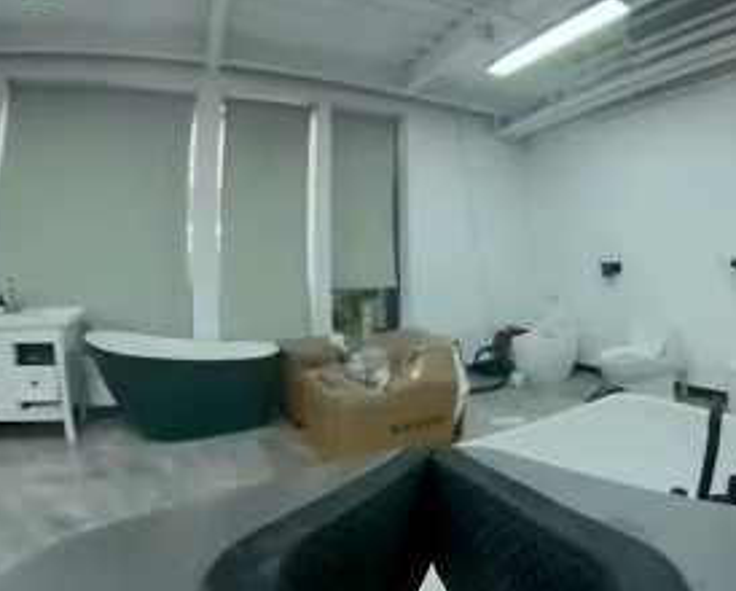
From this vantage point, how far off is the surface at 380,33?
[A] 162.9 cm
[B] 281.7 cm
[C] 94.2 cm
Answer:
[B]
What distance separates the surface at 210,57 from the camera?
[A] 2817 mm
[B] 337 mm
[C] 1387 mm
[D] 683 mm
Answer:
[A]
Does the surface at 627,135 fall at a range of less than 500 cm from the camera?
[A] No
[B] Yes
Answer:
[B]
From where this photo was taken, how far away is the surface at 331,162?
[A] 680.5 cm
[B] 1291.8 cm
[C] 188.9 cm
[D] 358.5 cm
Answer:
[D]
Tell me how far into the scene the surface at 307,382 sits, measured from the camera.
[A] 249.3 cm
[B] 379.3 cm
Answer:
[A]
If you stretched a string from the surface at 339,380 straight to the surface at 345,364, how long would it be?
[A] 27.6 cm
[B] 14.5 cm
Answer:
[A]
